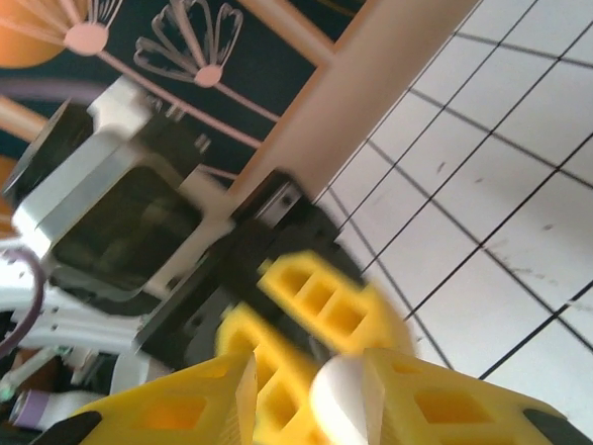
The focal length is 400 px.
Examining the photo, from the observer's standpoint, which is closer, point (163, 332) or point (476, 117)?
point (163, 332)

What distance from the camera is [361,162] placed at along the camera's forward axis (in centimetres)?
63.4

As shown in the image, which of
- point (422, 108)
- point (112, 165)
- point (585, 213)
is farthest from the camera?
point (422, 108)

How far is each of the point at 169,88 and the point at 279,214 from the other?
0.52 metres

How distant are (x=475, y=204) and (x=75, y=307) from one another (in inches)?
17.28

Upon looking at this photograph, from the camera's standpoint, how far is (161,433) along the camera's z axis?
0.06 meters

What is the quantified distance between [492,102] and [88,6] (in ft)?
1.77

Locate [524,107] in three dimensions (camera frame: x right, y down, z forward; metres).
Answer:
(0.251, -0.126, 0.433)

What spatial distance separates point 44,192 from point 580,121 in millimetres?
440

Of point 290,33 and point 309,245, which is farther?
point 290,33

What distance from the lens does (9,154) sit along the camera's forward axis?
0.61m

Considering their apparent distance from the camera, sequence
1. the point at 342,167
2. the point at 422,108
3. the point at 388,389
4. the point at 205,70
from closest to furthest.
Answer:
the point at 388,389, the point at 422,108, the point at 205,70, the point at 342,167

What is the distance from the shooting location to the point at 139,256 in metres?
0.13

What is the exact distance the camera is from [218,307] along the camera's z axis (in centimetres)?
14.6

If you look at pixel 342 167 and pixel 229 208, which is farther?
pixel 342 167

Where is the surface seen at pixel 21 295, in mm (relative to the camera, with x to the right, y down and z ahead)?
(-216, 58, 313)

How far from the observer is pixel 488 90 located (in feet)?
1.59

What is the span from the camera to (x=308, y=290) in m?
0.14

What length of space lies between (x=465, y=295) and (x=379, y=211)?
0.19 metres

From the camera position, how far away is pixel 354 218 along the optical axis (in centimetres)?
58.4

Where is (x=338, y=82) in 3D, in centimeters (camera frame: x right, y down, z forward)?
(7.1, -23.5, 66.8)

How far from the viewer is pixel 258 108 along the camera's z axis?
2.171 ft

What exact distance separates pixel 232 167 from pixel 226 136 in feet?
0.19
